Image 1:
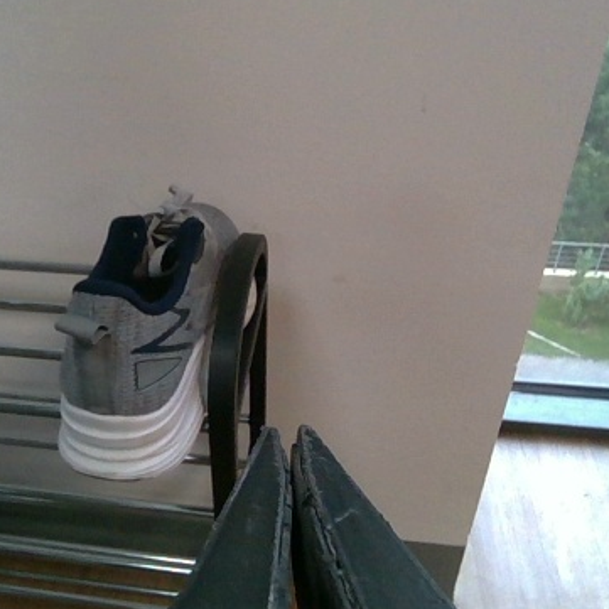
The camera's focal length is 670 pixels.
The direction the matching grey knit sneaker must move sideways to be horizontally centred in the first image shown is right.
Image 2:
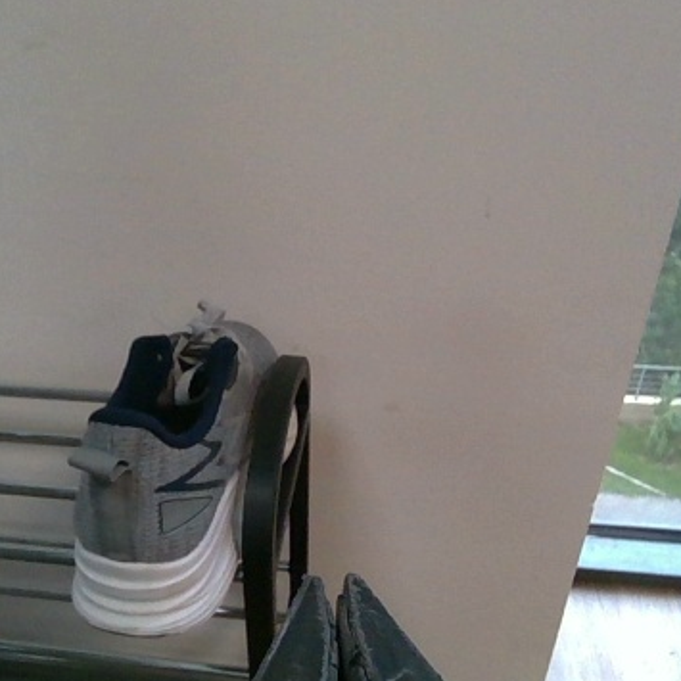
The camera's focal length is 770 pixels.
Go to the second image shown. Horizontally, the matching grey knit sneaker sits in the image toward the left.
